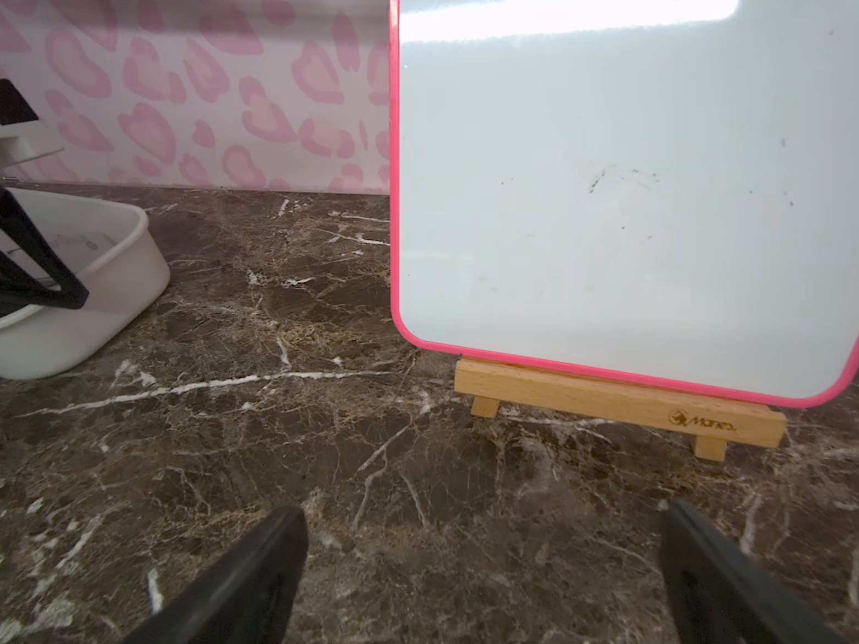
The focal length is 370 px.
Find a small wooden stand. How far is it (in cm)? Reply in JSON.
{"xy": [615, 401], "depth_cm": 22.2}
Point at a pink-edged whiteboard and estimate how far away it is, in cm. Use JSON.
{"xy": [666, 183], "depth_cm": 20.0}
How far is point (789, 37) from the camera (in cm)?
17.2
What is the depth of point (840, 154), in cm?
18.2
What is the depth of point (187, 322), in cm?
34.8
